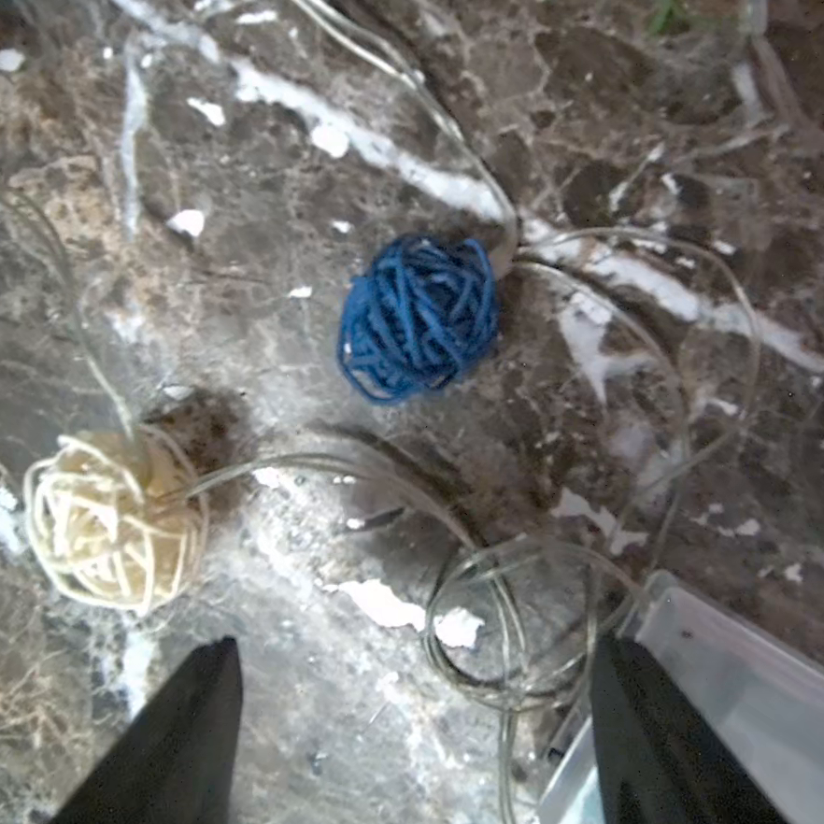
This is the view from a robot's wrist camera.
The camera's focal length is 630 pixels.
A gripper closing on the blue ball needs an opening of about 29 millimeters.
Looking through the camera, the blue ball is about 110 millimeters away.
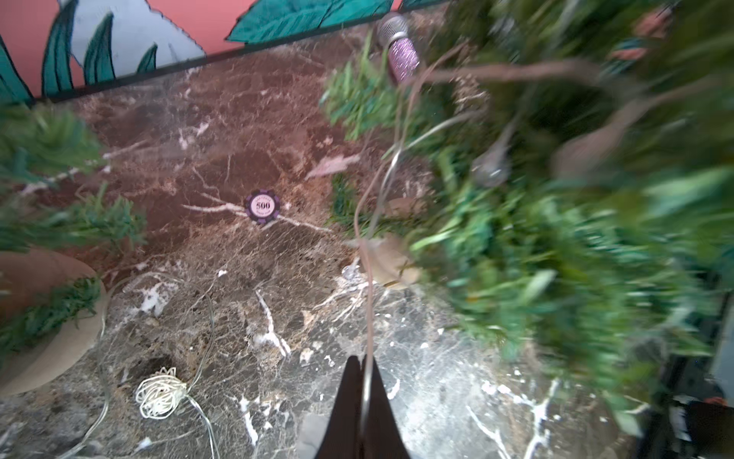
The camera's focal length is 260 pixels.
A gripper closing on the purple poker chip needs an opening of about 42 millimeters.
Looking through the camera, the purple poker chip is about 308 millimeters away.
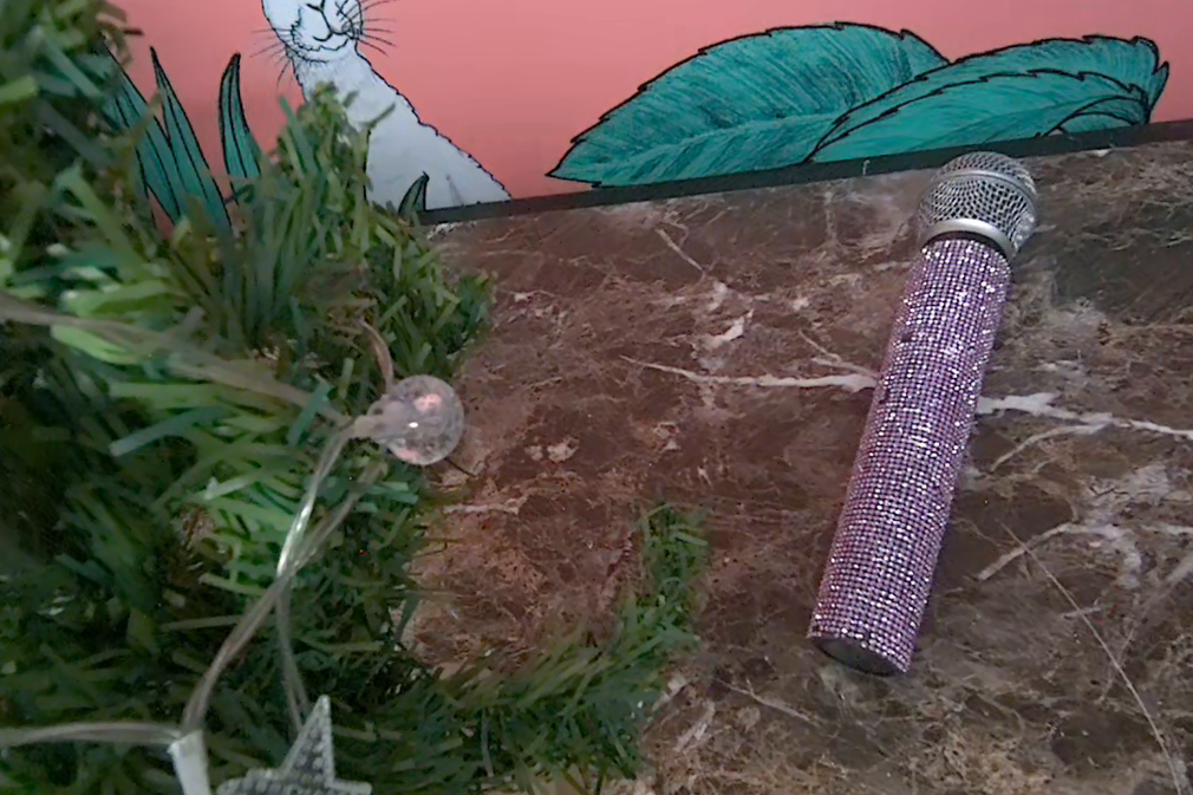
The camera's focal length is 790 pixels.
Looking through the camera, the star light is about 120 millimeters away.
